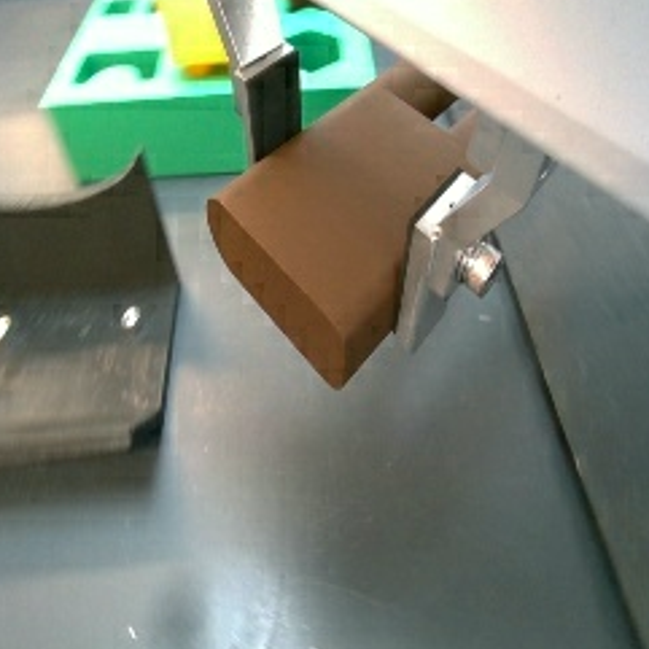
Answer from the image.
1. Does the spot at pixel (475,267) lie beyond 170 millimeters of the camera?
No.
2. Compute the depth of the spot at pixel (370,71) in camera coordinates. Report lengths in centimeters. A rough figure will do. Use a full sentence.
Measured from the camera, the spot at pixel (370,71) is 30 centimeters away.
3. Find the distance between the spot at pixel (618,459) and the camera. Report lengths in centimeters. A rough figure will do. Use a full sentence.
From where the picture was taken, the spot at pixel (618,459) is about 19 centimeters away.
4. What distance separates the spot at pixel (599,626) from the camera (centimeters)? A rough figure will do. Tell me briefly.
The depth of the spot at pixel (599,626) is 17 centimeters.
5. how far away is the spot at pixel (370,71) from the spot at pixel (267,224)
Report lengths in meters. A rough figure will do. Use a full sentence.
In the real scene, the spot at pixel (267,224) and the spot at pixel (370,71) are separated by 0.21 meters, point to point.
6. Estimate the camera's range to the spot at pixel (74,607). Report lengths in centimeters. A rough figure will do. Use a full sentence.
From the lens, the spot at pixel (74,607) is about 18 centimeters away.
